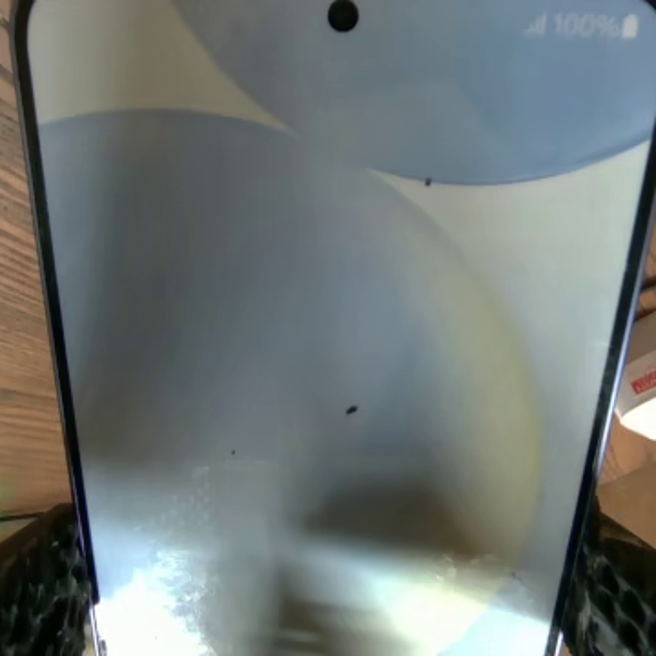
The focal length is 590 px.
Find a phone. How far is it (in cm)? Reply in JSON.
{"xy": [347, 175], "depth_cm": 7.0}
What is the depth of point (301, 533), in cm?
8.7
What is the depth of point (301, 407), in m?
0.08
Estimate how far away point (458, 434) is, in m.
0.08
